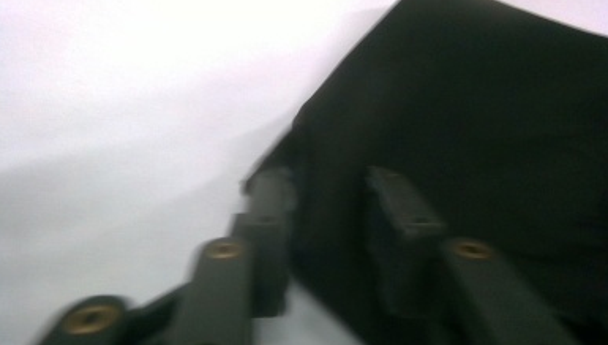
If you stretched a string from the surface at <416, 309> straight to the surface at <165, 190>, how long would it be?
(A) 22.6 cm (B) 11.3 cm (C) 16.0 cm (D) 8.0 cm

(D) 8.0 cm

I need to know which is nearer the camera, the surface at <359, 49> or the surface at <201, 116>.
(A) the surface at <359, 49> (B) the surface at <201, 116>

(B) the surface at <201, 116>

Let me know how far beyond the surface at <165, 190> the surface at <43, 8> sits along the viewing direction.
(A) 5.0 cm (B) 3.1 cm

(B) 3.1 cm

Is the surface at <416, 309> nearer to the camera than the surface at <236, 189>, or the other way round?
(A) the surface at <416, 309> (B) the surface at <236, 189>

(A) the surface at <416, 309>

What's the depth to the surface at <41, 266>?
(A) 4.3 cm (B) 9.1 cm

(B) 9.1 cm

